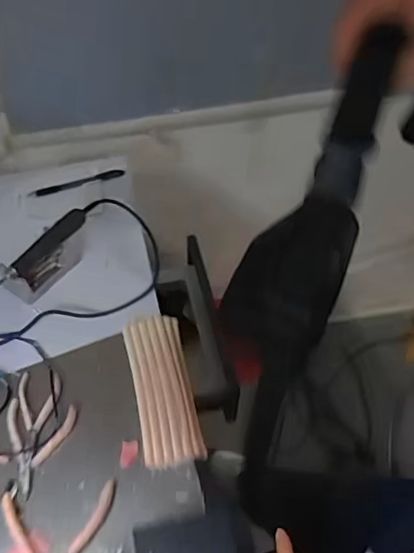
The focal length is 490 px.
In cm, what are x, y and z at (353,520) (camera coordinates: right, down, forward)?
(22.1, 36.6, 70.0)

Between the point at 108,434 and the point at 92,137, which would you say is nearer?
the point at 108,434

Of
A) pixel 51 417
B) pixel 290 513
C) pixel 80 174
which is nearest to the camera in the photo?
pixel 51 417

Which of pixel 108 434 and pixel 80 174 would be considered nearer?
pixel 108 434

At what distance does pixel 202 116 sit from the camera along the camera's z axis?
3.375 ft

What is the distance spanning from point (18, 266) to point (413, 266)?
123.6 cm

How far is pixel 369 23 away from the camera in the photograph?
0.360 metres

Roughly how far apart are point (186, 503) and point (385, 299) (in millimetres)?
1363

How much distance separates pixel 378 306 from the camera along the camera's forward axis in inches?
68.58

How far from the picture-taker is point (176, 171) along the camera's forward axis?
1.141m

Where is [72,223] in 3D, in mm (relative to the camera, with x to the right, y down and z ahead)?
(-202, -73, 749)

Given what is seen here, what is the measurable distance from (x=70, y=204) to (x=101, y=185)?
0.062 m

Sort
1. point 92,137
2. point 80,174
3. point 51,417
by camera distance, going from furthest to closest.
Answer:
1. point 92,137
2. point 80,174
3. point 51,417

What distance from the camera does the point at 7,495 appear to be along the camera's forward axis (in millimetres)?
505

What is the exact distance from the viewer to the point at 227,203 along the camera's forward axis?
4.185 ft

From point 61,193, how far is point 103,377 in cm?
35.1

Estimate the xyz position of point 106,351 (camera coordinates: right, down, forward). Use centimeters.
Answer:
(-14.0, 10.4, 66.7)

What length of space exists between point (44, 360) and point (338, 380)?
56.6cm

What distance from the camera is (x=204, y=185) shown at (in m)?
1.206

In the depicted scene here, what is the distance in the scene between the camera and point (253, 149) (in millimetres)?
1165

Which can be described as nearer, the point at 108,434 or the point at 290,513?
the point at 108,434

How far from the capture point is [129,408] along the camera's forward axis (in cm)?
66.0

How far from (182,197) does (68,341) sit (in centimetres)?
62.8
